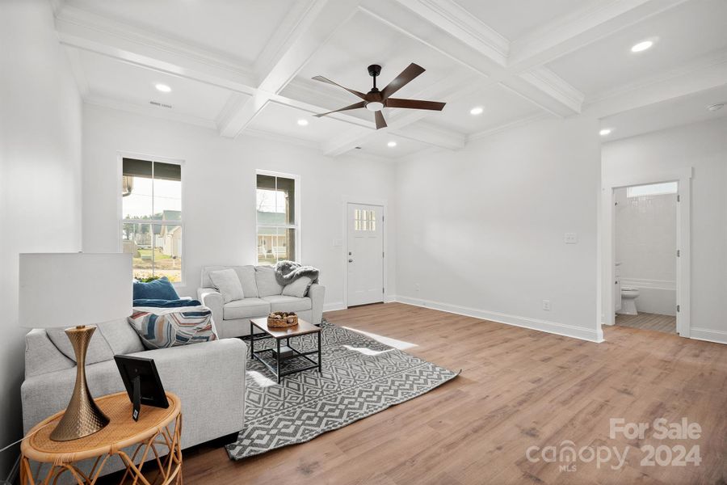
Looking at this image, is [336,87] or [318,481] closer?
[318,481]

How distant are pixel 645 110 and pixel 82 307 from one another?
519 cm

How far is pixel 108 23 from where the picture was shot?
261 cm

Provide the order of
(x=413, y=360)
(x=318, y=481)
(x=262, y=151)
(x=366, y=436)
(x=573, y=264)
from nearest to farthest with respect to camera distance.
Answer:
(x=318, y=481)
(x=366, y=436)
(x=413, y=360)
(x=573, y=264)
(x=262, y=151)

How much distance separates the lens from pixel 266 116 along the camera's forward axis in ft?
14.7

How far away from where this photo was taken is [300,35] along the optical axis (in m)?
2.53

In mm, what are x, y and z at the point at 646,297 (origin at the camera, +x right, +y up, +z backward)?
(4992, -976, -5777)

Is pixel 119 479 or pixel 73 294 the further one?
pixel 119 479

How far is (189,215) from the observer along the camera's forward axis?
4516 millimetres

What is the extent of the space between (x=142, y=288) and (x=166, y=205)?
1.73m

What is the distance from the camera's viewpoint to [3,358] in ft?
4.99

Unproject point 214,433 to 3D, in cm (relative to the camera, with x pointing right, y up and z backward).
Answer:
(-86, -110, -189)

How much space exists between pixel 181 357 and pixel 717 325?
5.63 meters

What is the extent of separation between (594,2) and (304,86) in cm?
268

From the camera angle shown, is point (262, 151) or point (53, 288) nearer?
point (53, 288)

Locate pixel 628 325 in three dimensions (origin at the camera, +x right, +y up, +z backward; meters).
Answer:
(3.89, -1.22, -4.81)

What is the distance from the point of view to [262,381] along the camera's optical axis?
9.31 ft

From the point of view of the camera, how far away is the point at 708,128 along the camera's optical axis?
3.96m

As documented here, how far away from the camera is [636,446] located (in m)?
1.97

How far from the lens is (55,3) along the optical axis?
7.57ft

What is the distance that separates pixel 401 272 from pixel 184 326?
508 centimetres

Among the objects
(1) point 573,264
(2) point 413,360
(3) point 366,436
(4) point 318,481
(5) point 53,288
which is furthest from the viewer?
(1) point 573,264

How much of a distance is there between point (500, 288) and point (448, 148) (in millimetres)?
2383
